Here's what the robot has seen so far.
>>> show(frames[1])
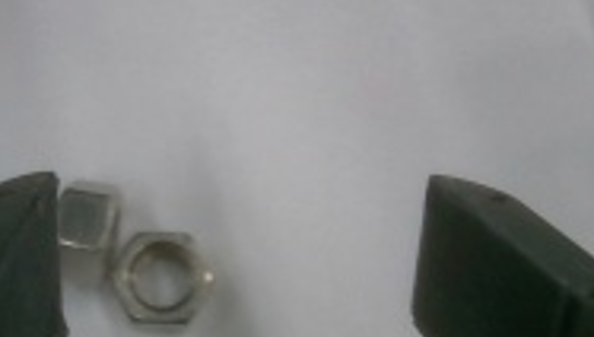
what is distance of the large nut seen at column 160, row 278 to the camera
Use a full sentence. Measured from the camera, the large nut seen at column 160, row 278 is 15.7 cm away.
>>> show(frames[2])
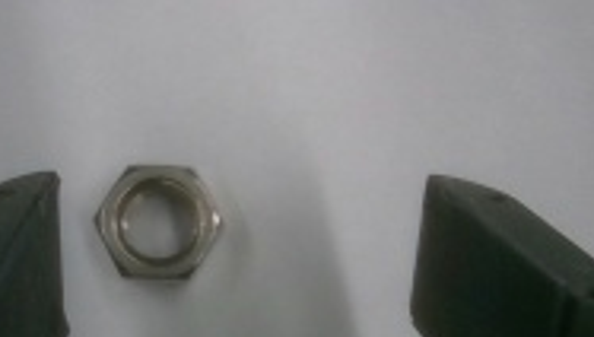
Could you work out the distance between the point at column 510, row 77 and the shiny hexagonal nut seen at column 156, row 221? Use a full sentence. The 3D distance between the point at column 510, row 77 and the shiny hexagonal nut seen at column 156, row 221 comes to 7.6 cm.
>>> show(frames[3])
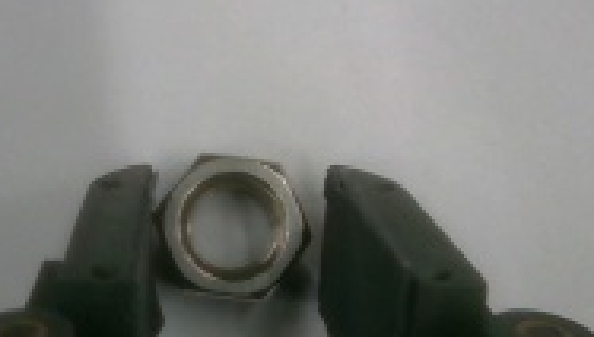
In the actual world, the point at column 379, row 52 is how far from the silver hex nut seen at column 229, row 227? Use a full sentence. Measured point to point, the point at column 379, row 52 and the silver hex nut seen at column 229, row 227 are 3.9 cm apart.
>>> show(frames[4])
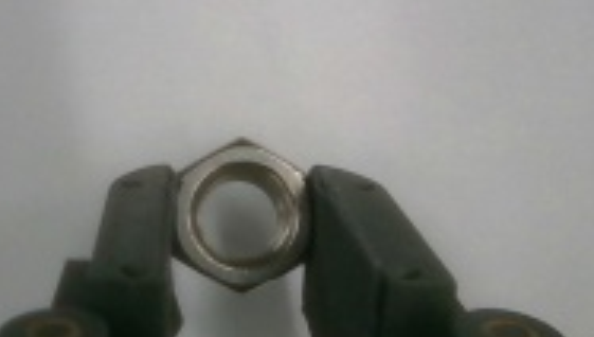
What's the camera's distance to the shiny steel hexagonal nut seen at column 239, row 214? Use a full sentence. The shiny steel hexagonal nut seen at column 239, row 214 sits 12.0 cm from the camera.
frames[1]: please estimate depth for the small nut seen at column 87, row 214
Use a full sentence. The camera is separated from the small nut seen at column 87, row 214 by 14.2 cm.
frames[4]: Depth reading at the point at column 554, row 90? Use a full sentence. The camera is separated from the point at column 554, row 90 by 13.9 cm.
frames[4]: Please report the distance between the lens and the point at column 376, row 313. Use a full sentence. The distance between the lens and the point at column 376, row 313 is 7.3 cm.
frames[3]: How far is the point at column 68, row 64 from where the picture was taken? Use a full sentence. From where the picture was taken, the point at column 68, row 64 is about 11.2 cm away.
